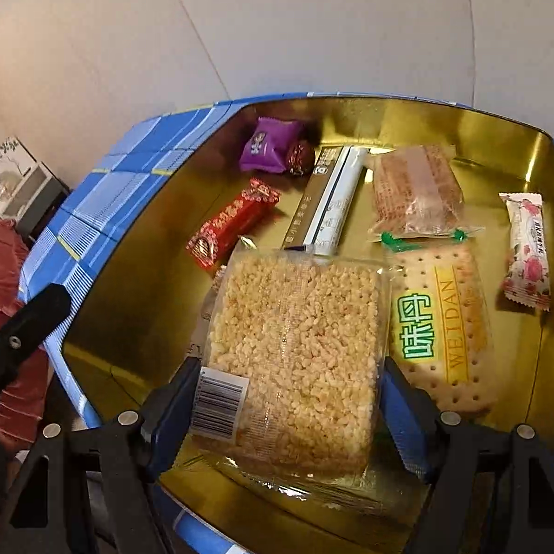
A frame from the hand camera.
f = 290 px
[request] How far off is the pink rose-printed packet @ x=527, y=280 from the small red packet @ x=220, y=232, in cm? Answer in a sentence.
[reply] From the small red packet @ x=220, y=232 to the pink rose-printed packet @ x=527, y=280 it is 20 cm.
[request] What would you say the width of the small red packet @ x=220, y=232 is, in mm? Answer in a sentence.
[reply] For the small red packet @ x=220, y=232, the width is 25 mm.
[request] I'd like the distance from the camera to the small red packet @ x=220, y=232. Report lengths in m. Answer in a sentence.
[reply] The small red packet @ x=220, y=232 is at a depth of 0.20 m.
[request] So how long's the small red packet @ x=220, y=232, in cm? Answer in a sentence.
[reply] End to end, the small red packet @ x=220, y=232 spans about 8 cm.
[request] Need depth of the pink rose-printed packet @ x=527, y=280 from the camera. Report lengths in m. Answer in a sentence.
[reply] The z-distance from the camera to the pink rose-printed packet @ x=527, y=280 is 0.11 m.
